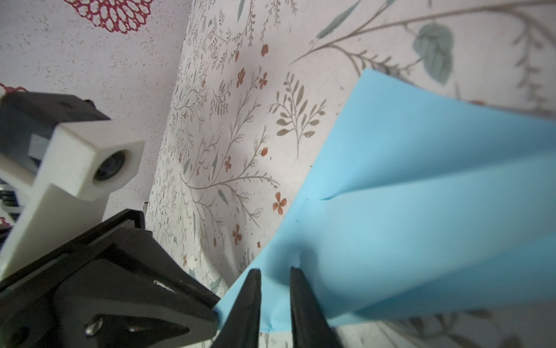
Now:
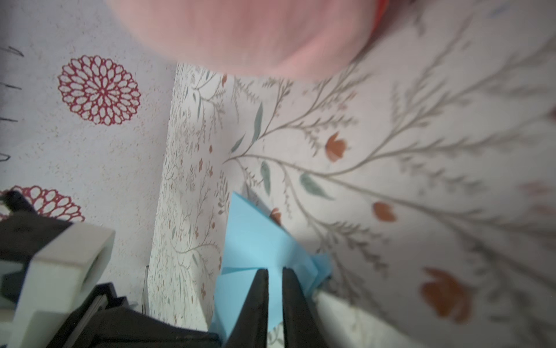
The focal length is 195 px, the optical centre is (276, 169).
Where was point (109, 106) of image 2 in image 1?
[113, 6]
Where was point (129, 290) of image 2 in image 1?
hidden
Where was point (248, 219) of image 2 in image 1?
[369, 130]
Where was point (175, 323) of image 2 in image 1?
[185, 264]
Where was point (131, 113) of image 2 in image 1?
[139, 23]
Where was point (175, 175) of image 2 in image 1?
[191, 101]
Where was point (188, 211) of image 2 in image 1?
[212, 139]
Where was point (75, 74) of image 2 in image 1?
out of view
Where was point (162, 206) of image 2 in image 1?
[169, 139]
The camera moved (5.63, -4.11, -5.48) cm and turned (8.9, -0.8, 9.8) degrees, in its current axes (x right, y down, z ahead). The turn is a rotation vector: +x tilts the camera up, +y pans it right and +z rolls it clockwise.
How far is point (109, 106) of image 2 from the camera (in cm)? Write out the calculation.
Match in image 1: (113, 6)
Lens distortion: small, but non-square pixels can throw off triangulation
Depth by eye: about 54.4 cm
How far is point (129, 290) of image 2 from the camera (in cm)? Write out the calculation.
Match in image 1: hidden, so can't triangulate
Depth by eye: about 62.4 cm
